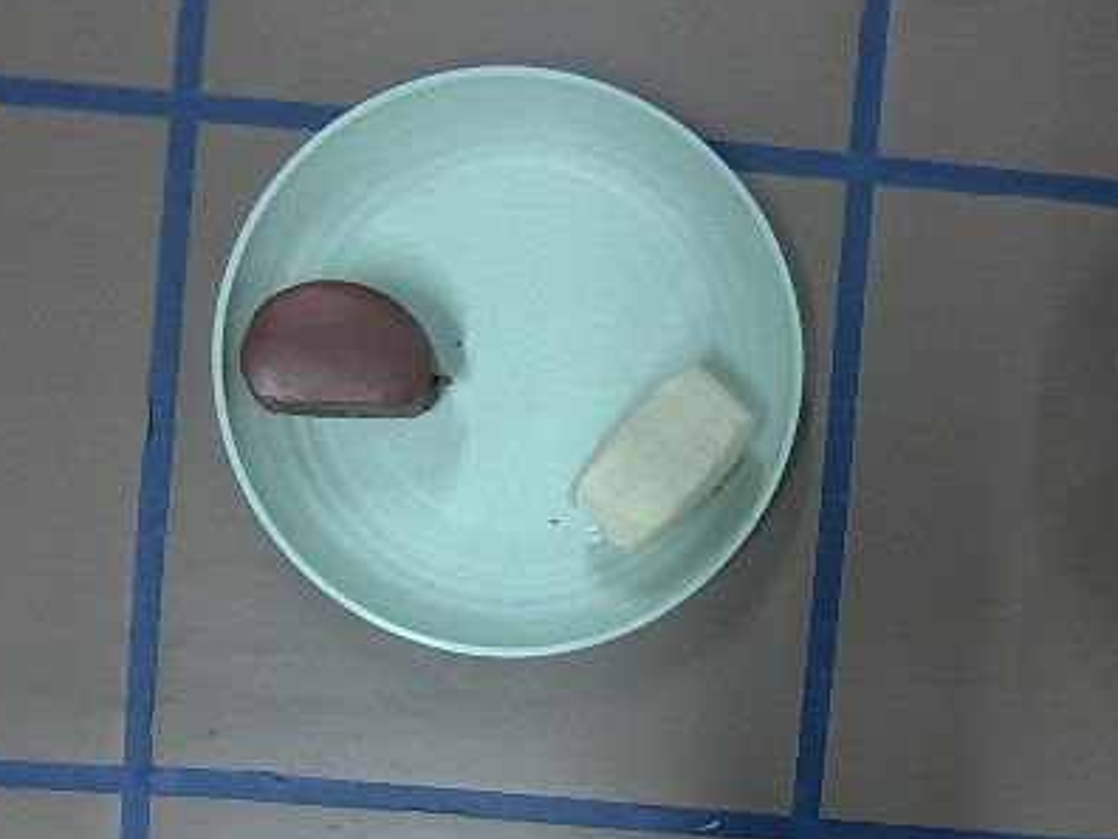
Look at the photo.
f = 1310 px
> To put the brown bun located at (345, 354) where the cream bun located at (664, 456) is, should it go right or left in the photo?
right
> Would the gripper, opening to 6.6 cm, be too small for the cream bun located at (664, 456)?
no
